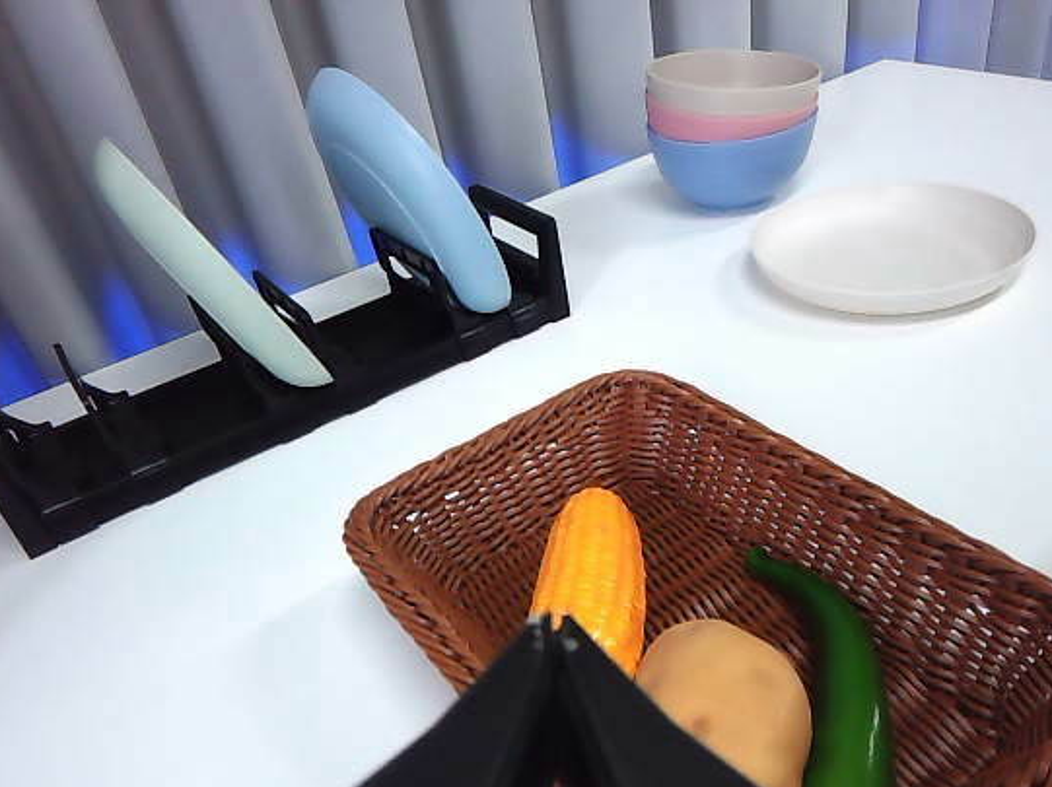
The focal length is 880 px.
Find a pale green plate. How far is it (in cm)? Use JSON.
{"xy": [209, 263], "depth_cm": 50.1}
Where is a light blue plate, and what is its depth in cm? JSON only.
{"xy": [407, 183], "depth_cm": 55.6}
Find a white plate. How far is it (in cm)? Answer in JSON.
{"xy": [893, 241], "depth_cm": 70.4}
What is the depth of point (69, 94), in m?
0.635
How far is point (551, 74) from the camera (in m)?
0.882
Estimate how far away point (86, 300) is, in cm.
72.7
